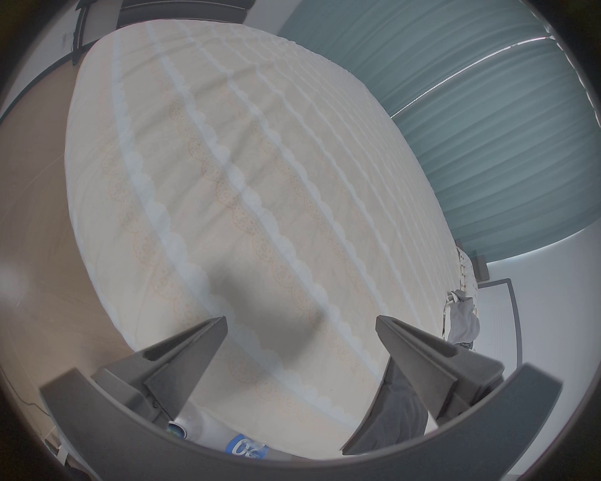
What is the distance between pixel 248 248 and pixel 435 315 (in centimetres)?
53.0

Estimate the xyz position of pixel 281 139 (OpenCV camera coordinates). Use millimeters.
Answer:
(-24, -128, 183)

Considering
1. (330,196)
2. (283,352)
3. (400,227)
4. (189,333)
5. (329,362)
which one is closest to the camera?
(189,333)

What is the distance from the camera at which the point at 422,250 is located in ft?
1.230

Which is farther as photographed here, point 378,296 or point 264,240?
point 378,296

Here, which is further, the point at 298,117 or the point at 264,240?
the point at 298,117

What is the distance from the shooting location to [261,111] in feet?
0.582

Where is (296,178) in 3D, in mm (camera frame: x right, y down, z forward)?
(-4, -71, 179)

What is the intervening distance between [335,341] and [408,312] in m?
0.199

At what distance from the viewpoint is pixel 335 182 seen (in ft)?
0.716

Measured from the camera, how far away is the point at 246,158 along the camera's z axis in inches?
5.91

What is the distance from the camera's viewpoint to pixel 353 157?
274mm

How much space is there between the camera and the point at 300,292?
14.6cm

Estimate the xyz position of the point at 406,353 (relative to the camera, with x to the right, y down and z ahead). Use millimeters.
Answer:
(48, 51, 56)

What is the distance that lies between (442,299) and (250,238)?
0.643 metres

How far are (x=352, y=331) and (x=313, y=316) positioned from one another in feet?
0.210

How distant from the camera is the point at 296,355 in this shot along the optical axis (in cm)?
12.5

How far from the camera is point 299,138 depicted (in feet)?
0.663

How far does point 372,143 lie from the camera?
37.4 centimetres

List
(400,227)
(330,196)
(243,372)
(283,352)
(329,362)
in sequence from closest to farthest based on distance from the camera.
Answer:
(243,372)
(283,352)
(329,362)
(330,196)
(400,227)

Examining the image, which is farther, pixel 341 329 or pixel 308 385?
pixel 341 329

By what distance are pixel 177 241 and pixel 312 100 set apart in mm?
345

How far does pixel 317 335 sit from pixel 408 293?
230 millimetres
